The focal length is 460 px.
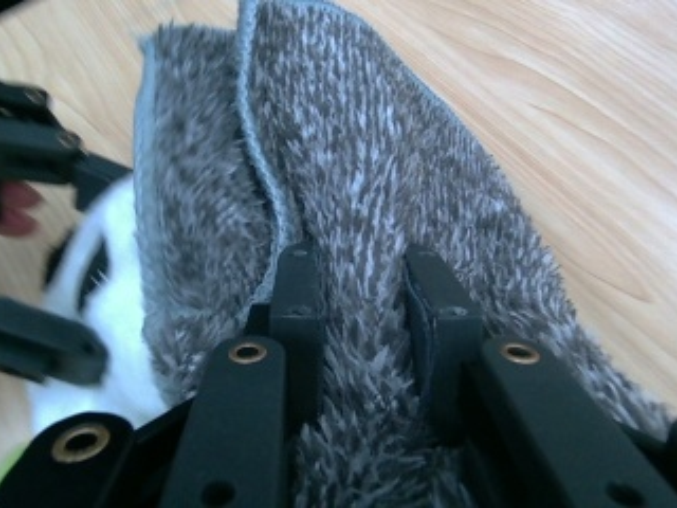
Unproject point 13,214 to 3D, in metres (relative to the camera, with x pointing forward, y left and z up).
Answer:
(0.171, 0.125, 0.015)

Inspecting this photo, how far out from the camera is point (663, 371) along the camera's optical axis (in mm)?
191

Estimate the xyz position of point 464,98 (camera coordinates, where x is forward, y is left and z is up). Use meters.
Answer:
(0.257, -0.069, 0.086)

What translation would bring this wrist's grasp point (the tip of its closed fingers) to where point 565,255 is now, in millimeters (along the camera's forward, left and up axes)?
(102, -100, 6)

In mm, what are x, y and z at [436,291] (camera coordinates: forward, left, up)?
(81, -17, -6)

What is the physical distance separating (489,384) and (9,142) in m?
0.16

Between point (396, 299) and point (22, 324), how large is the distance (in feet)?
0.33

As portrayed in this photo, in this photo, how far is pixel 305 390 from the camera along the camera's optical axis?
0.07 m

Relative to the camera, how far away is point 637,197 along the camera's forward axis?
0.23 meters

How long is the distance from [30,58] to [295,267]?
319 millimetres

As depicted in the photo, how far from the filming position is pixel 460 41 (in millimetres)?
276

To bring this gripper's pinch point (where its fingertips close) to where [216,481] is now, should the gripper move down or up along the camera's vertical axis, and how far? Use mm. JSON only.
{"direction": "down", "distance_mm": 17}

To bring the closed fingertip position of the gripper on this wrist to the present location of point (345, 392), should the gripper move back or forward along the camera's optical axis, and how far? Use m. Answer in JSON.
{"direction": "back", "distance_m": 0.034}

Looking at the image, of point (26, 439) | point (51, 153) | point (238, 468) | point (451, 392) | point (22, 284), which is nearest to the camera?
point (238, 468)

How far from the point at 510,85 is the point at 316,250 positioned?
21.6 centimetres

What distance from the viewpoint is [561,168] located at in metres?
0.23

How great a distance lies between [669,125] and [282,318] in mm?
256

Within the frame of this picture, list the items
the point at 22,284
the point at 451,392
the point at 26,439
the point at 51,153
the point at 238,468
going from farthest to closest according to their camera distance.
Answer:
the point at 22,284 → the point at 26,439 → the point at 51,153 → the point at 451,392 → the point at 238,468

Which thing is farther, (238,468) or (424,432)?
(424,432)

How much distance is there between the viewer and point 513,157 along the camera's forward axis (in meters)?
0.24

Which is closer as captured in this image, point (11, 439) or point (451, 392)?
point (451, 392)

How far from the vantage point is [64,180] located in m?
0.16

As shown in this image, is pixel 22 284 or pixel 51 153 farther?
pixel 22 284

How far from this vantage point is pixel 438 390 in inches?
3.04

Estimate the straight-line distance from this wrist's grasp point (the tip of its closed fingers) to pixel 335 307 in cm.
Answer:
2.8

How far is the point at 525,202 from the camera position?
0.746 feet
